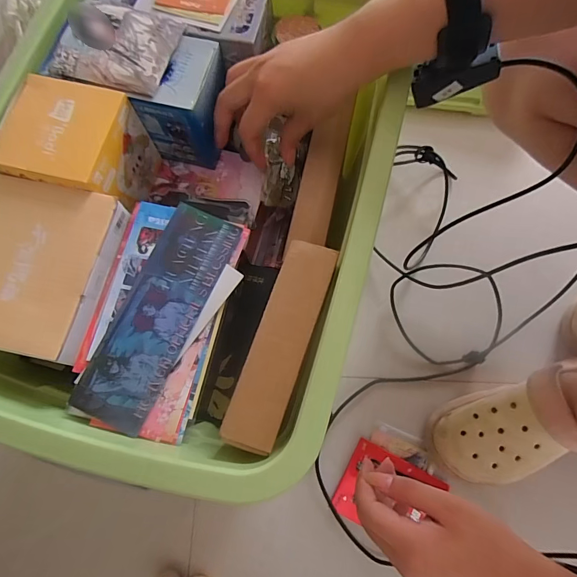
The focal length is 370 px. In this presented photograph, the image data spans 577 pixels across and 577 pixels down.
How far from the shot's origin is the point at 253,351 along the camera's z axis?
0.27m

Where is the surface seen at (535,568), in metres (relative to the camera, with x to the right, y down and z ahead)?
(0.163, 0.186, 0.233)

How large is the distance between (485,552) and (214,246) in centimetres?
29.4

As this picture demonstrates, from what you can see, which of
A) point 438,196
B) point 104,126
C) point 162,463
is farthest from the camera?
point 438,196

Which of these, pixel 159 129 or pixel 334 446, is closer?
pixel 159 129

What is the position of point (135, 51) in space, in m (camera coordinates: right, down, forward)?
(-0.131, -0.202, 0.339)

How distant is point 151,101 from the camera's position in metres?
0.33

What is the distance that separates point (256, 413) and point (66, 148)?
0.858 ft

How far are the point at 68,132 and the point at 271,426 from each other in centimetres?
28.9

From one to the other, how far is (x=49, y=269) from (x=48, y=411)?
0.357 feet

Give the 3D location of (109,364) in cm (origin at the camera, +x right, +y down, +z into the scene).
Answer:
(-13.5, 5.9, 28.2)

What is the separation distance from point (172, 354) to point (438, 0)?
1.027ft

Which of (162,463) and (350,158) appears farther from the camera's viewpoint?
(350,158)

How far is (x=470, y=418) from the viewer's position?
0.43 meters

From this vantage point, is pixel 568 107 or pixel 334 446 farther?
pixel 334 446

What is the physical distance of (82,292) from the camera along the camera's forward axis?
0.29 meters

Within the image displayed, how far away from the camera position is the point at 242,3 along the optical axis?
36.4 cm

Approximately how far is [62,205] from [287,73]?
0.21m

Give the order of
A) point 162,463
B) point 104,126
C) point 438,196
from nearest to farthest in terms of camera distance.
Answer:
point 162,463 < point 104,126 < point 438,196

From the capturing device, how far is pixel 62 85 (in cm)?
33.4

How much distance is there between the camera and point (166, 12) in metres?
0.36

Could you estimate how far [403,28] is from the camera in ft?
0.91

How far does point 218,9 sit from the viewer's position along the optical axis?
36.0 cm
